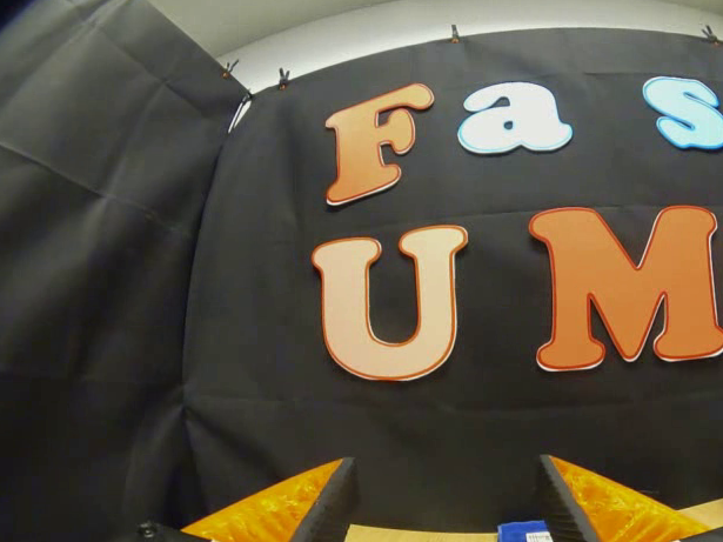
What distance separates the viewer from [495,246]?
62.1 centimetres

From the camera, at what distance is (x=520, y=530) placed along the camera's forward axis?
0.476 meters

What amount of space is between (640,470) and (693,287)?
1.264 feet

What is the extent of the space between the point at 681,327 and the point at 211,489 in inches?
40.10

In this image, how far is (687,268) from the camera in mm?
455

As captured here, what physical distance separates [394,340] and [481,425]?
0.762ft

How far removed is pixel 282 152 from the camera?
2.868ft

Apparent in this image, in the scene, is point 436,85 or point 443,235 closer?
point 443,235

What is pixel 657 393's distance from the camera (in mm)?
448

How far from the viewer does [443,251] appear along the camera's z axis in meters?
0.655

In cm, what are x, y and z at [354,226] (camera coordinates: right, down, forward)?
(-1.6, -10.1, 74.6)

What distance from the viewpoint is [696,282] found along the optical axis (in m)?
0.442

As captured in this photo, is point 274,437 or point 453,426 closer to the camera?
point 453,426

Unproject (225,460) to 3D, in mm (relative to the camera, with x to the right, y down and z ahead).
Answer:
(-323, 446, 687)

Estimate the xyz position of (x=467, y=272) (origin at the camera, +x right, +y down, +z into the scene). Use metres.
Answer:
(0.183, 0.001, 0.633)

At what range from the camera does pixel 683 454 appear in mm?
391

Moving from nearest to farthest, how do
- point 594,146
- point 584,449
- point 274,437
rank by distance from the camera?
point 584,449, point 594,146, point 274,437

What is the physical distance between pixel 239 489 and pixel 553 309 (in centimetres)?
77.5

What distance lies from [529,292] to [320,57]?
3.490 feet

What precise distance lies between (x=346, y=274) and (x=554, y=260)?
0.383m

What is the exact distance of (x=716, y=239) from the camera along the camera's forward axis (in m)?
0.439

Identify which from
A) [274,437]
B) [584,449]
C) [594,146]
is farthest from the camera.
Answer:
[274,437]

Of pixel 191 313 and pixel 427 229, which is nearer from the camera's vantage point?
pixel 427 229
